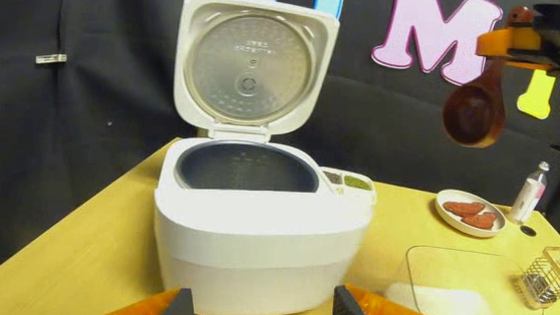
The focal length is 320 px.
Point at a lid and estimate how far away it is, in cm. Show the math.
Pixel: (255, 42)
Endpoints: (175, 59), (322, 78)
Size in the image = sqrt((322 - 175)^2 + (78 - 59)^2) = 148 px
Physical size ≈ 24.1 cm
Depth = focal length * physical size / size in the image = 320 * 24.1 / 148 = 52.1 cm
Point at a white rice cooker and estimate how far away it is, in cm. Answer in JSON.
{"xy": [264, 215], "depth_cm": 29.5}
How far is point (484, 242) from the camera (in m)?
0.589
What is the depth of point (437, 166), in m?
0.855
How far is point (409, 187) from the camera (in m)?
0.892
